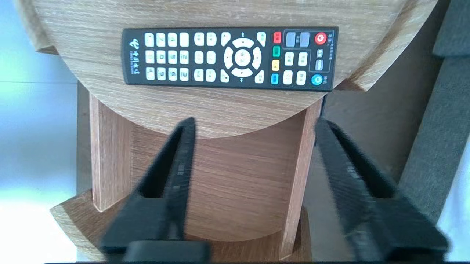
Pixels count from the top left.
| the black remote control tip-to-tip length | 0.188m. |
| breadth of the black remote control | 0.048m. |
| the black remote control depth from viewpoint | 0.192m. |
